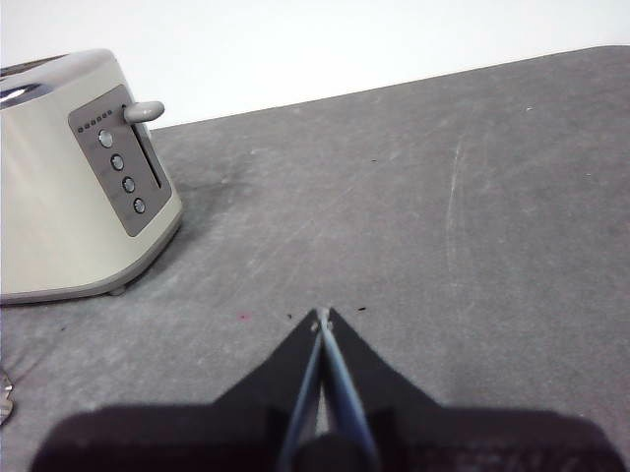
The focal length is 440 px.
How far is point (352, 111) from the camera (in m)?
0.659
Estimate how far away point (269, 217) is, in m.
0.441
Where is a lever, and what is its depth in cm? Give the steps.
Position in the image: (144, 110)
Edge pixels: (123, 114), (164, 110)
Span in the image = √((164 - 123)² + (114 - 110)²) = 41 px
Actual span ≈ 3.2 cm
Depth = focal length × actual span / span in the image = 440 × 3.2 / 41 = 34.3 cm
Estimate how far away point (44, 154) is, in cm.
31.0
